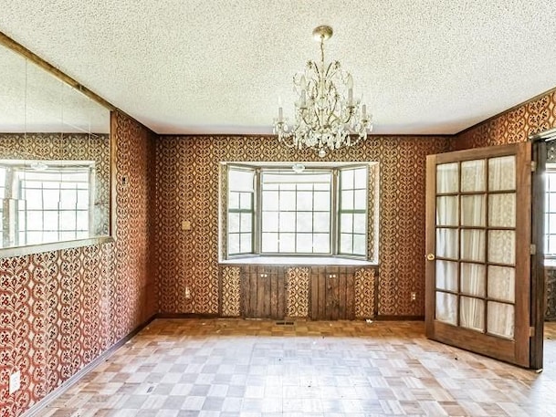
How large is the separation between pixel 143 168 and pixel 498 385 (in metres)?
4.37

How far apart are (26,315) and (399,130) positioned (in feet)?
14.0

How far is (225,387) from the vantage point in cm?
294

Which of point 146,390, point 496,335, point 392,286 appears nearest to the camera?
point 146,390

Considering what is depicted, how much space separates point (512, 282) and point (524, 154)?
48.4 inches

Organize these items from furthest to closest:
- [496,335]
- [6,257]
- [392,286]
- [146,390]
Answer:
[392,286]
[496,335]
[146,390]
[6,257]

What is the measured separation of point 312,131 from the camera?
224 centimetres

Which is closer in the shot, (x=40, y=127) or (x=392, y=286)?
(x=40, y=127)

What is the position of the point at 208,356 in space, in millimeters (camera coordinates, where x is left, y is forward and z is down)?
(699, 3573, 1493)

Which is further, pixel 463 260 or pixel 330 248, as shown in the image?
pixel 330 248

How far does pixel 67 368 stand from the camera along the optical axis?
2942mm

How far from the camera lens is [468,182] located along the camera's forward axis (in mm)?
3781

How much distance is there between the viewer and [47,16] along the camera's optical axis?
1.98 meters

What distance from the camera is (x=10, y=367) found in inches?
91.4

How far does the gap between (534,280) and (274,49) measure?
3.11m

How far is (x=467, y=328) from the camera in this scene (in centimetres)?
372

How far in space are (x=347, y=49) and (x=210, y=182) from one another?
2.99 metres

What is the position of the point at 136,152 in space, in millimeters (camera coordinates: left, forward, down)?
(1698, 4264, -669)

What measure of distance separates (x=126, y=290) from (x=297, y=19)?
11.1 feet

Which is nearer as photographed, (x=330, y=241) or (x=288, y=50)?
(x=288, y=50)

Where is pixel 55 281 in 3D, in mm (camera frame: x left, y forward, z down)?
(1739, 2782, 570)

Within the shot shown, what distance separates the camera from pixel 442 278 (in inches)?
157

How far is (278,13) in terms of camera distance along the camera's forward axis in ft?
6.25
